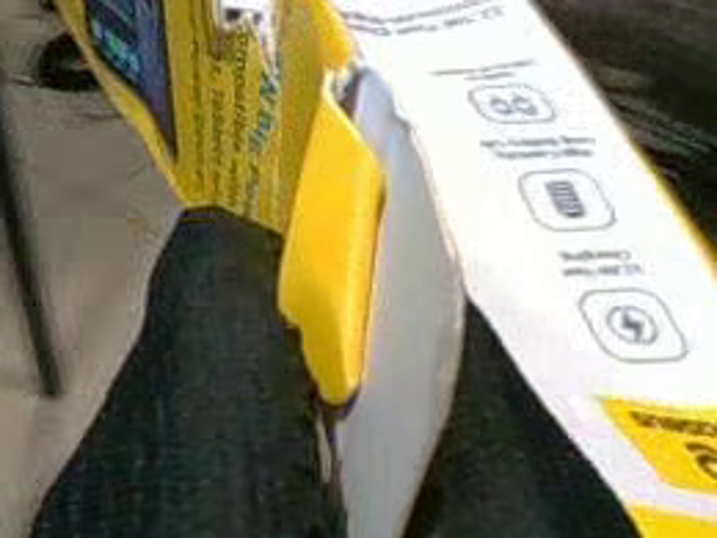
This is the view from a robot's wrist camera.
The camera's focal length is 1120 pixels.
how far the surface at 205,252 from the surface at 370,365
Answer: About 15 millimetres
Can you tell if the surface at 632,417 is more than 200 millimetres away from the camera?
Answer: No
Estimate depth: the surface at 370,365.
Answer: About 69 millimetres
camera to the surface at 395,177 distance pls
Answer: About 72 millimetres
how far away is the surface at 395,177 from the surface at 632,417
Answer: About 53 millimetres
Tell me how far into the scene the surface at 586,467 sits, measured from the camera.
Answer: About 68 millimetres
Depth to the surface at 205,252, please.
Answer: About 77 millimetres
